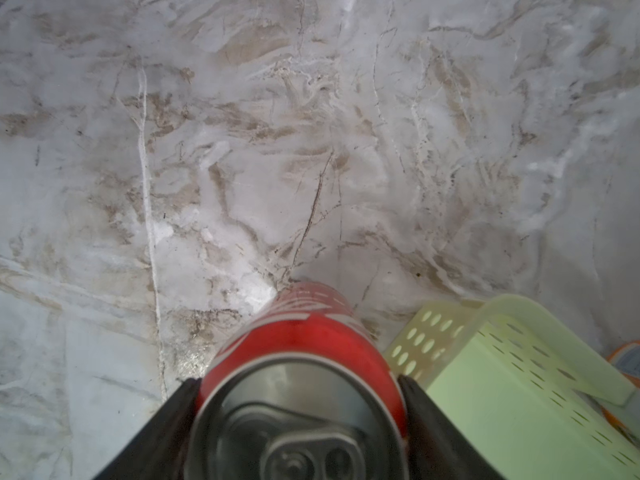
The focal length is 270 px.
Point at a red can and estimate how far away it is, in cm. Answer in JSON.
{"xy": [302, 404], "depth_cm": 6.6}
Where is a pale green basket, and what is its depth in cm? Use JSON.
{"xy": [499, 364], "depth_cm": 19.0}
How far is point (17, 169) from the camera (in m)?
0.235
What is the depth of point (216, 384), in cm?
6.9
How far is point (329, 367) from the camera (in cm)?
6.7
